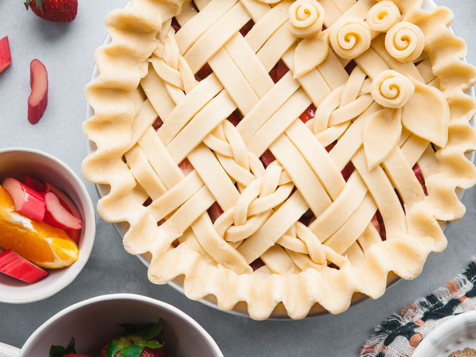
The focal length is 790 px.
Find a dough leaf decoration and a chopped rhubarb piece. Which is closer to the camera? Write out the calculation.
Dough leaf decoration: at (382, 135), depth ≈ 50.1 cm
Chopped rhubarb piece: at (37, 91), depth ≈ 57.2 cm
Compare the depths: 50.1 < 57.2
Closer to the camera: dough leaf decoration
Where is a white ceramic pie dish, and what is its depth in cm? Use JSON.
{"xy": [124, 227], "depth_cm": 51.5}
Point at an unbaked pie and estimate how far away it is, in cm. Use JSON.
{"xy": [283, 123], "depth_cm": 50.4}
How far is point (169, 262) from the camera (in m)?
0.500
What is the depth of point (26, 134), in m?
0.583
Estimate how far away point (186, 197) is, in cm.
50.3
